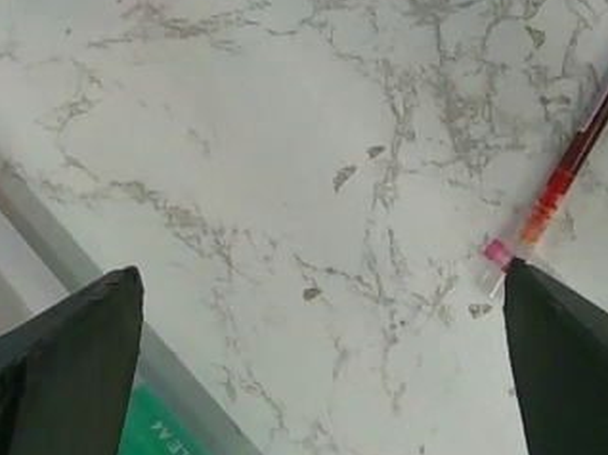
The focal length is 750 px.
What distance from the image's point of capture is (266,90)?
388 millimetres

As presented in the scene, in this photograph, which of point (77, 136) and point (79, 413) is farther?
point (77, 136)

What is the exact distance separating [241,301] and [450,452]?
130 millimetres

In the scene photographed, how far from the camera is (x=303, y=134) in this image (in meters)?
0.38

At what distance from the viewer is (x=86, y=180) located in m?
0.44

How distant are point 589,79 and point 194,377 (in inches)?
10.06

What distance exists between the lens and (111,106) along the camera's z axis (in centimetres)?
42.9

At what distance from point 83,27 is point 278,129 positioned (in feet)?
0.46

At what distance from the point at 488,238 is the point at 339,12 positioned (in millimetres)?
133

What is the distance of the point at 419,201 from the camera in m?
0.36

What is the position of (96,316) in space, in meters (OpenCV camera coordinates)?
(-0.033, 0.014, 0.122)

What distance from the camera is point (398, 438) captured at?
372mm

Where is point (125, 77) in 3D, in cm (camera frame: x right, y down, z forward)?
(-10.1, -8.5, 42.4)

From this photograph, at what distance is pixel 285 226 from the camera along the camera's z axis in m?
0.39

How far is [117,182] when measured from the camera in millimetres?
431

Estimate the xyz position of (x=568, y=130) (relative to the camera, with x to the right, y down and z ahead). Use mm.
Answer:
(118, -43, 328)

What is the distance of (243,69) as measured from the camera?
39.3 centimetres

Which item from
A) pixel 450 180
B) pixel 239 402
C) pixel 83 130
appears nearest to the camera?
pixel 450 180

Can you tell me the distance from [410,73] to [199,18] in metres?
0.12

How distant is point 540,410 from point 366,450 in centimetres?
26.9

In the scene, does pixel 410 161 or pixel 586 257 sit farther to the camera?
pixel 410 161

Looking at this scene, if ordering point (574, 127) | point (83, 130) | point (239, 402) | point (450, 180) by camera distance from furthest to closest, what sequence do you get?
point (83, 130) > point (239, 402) > point (450, 180) > point (574, 127)

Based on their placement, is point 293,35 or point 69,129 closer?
point 293,35
